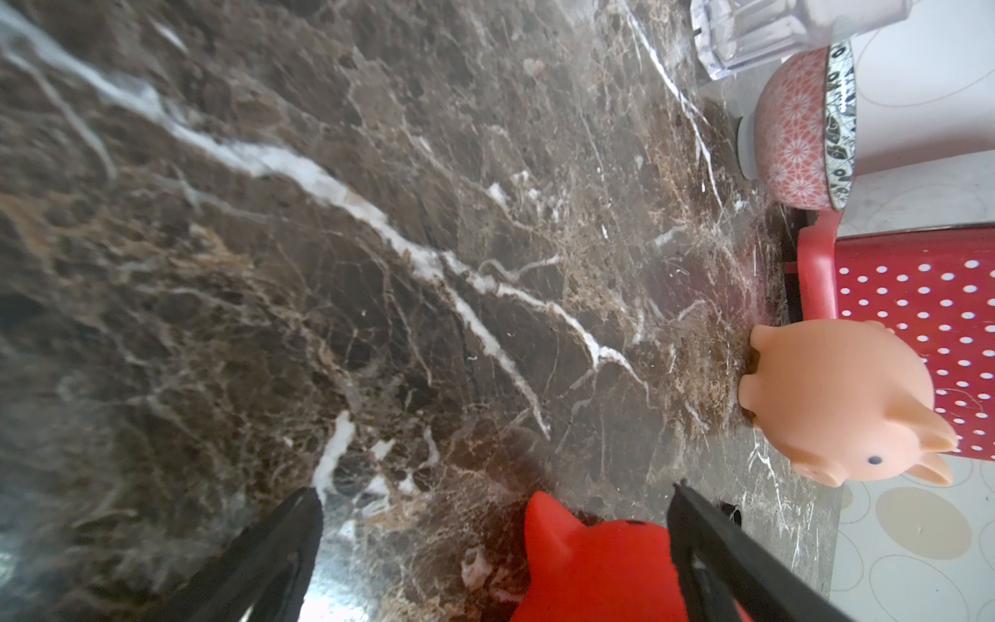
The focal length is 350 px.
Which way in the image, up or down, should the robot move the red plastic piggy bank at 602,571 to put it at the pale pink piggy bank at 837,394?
up
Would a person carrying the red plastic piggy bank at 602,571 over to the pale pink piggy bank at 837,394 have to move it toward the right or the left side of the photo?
right
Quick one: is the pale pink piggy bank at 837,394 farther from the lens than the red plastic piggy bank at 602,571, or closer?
farther
